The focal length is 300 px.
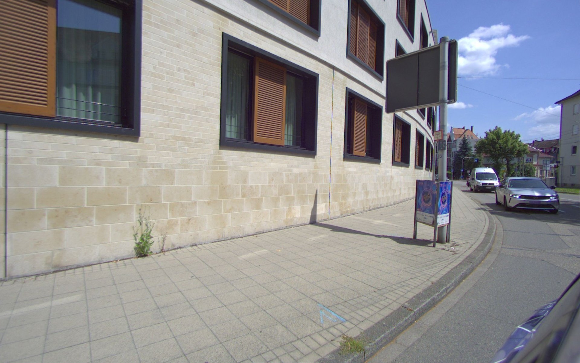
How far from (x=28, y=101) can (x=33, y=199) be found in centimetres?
122

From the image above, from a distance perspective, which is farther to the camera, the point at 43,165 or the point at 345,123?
the point at 345,123

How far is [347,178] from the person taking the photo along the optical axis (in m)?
9.28

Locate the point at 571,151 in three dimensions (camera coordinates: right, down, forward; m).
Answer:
(44.37, -3.96, 46.62)

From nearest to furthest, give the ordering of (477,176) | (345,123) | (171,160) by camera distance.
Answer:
(171,160) < (345,123) < (477,176)

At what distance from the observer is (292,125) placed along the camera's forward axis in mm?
8115

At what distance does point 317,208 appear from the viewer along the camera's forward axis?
808cm

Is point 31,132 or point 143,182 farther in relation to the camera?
point 143,182

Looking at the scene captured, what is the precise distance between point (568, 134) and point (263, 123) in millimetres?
61115

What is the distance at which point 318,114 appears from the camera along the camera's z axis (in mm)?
7833

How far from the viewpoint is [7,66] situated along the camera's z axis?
3707mm

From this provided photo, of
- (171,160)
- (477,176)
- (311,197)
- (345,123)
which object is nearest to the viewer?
(171,160)

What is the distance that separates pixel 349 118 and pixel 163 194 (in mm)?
6826

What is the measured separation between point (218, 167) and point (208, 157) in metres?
0.27

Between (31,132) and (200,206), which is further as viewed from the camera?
(200,206)

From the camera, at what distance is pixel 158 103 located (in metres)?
4.86

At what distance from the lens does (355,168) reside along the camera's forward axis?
963 cm

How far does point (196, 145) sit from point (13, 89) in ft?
8.09

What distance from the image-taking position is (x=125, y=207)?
14.9 feet

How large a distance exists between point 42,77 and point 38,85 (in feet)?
0.38

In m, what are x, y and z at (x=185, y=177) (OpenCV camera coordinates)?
(-1.77, -0.02, 5.23)

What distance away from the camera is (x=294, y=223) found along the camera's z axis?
7.36 metres

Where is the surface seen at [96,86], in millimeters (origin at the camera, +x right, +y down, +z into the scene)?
(-3052, -1408, 4817)
